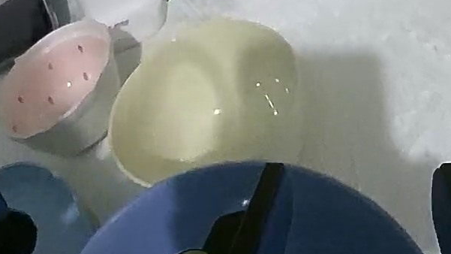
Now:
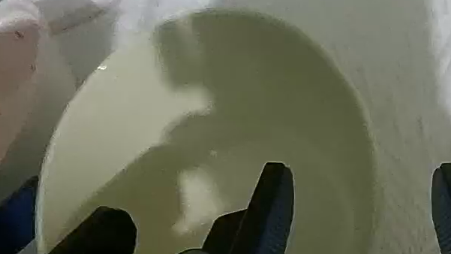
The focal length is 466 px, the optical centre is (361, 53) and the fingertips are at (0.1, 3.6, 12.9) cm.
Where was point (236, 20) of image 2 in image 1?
[240, 24]
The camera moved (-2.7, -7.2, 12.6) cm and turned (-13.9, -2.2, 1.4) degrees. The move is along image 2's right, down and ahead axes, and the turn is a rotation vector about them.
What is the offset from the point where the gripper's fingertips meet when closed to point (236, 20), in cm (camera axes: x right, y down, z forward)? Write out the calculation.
Same point in image 1: (240, 24)
Lens distortion: small
Without the rotation = (240, 24) rotated by (13.9, 2.2, -1.4) degrees = (252, -90)
Shift in y = -90 − 20 = -110 px
Pixels from centre = -90 − 53 = -143 px
Depth = (focal length × move down − pixels from centre × move ahead) / shift = (466 × (-7.2) − (-143) × 12.6) / (-110) = (-3355.2 − (-1801.8)) / (-110) = -1553.4 / (-110) = 14.1 cm
Right of the camera = (x − centre x) × depth / focal length = (236 − 361) × 14.1 / 466 = -3.8 cm
Down from the camera = (y − centre y) × depth / focal length = (20 − 53) × 14.1 / 466 = -1.0 cm
Offset = (right, down, depth) − fingertips = (-3.8, -1.0, 14.1) − (0.1, 3.6, 12.9) = (-3.9, -4.6, 1.2) cm
Is that point where the fingertips would close? no
